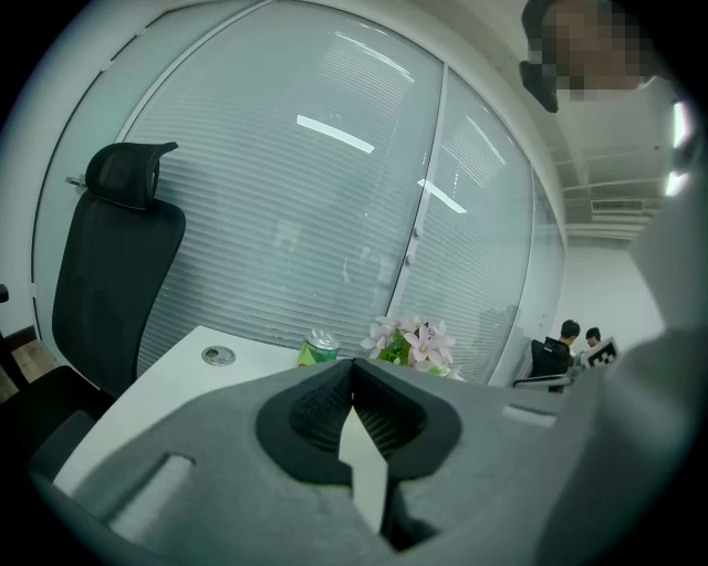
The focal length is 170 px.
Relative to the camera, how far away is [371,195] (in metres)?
0.462

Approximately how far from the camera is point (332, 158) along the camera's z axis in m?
0.410

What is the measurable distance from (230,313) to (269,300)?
116 millimetres

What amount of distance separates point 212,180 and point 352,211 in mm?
395

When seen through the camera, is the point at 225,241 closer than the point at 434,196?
Yes

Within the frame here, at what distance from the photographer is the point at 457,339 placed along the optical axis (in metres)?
0.689

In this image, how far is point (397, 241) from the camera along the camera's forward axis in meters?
0.511

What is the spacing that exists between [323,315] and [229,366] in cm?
27.0

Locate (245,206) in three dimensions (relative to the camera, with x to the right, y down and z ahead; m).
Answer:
(-0.282, -0.193, 0.362)

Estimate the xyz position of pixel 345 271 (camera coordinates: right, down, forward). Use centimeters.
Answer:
(-2.6, -2.8, 47.2)

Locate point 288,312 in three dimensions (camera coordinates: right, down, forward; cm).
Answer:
(-18.4, 8.6, 43.6)

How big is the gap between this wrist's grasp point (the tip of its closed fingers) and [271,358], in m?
0.308

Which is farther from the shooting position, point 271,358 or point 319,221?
point 319,221

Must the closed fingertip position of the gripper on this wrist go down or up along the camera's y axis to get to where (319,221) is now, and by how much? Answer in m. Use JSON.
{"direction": "up", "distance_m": 0.214}

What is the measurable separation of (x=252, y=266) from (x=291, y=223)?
0.151 metres

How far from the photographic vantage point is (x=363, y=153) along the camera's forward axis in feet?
1.422

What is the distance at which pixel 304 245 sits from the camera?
427mm

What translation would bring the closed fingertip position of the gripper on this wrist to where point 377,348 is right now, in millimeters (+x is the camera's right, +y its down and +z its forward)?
(32, 65, 169)

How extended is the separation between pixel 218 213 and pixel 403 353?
528mm

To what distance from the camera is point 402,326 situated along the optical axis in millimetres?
291

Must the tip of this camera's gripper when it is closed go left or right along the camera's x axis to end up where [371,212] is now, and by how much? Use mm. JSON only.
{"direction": "right", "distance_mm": 40}

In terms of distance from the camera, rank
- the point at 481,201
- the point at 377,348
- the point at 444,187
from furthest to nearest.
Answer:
the point at 481,201, the point at 444,187, the point at 377,348

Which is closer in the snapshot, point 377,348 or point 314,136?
point 377,348

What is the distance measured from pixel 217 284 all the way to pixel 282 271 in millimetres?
182

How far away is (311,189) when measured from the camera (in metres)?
0.408

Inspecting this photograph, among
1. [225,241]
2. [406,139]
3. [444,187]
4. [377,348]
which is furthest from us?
[444,187]

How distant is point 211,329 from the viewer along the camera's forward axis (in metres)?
0.321
